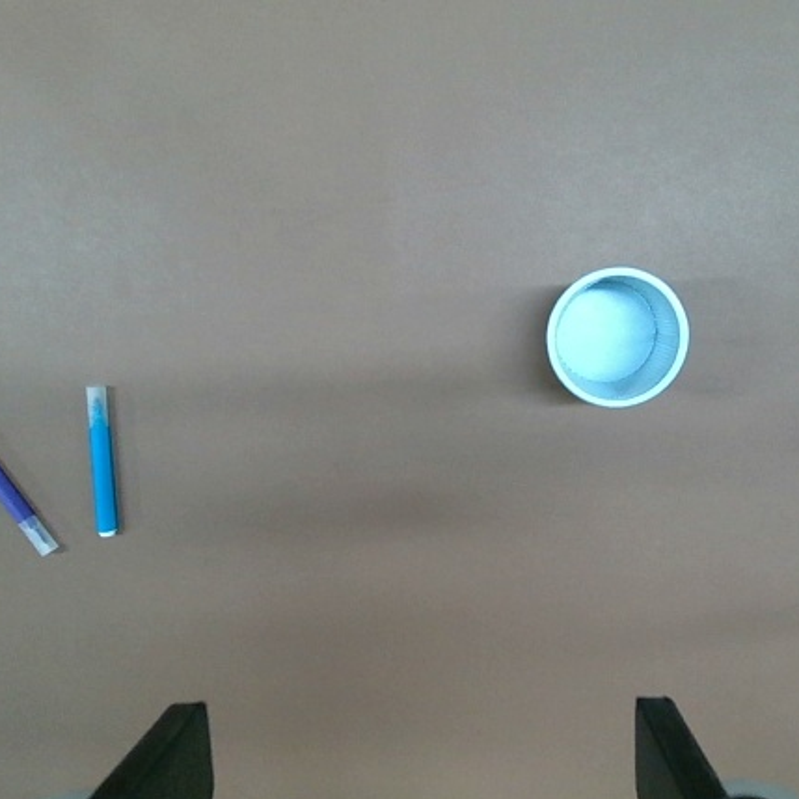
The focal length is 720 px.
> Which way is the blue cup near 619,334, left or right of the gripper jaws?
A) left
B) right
B
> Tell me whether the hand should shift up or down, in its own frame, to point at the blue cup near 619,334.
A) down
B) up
B
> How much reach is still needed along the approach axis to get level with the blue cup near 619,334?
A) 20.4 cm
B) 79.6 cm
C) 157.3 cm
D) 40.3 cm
D
